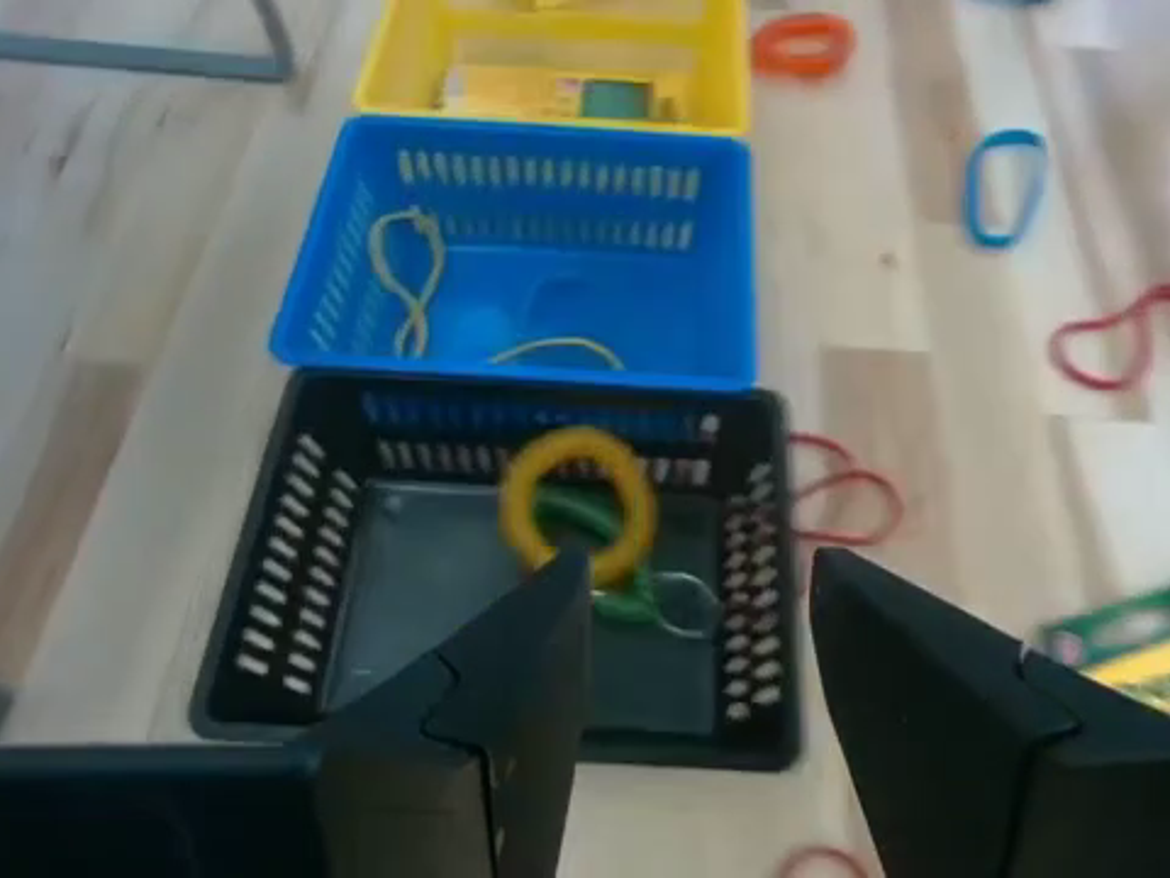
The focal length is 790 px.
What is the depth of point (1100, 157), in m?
0.39
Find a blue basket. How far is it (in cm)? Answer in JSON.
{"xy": [593, 218], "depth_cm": 32.7}
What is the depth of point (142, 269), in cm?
33.0
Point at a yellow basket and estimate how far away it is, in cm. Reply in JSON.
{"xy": [522, 45], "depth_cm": 38.3}
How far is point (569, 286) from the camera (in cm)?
33.1
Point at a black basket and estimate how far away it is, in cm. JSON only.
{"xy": [371, 559], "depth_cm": 27.1}
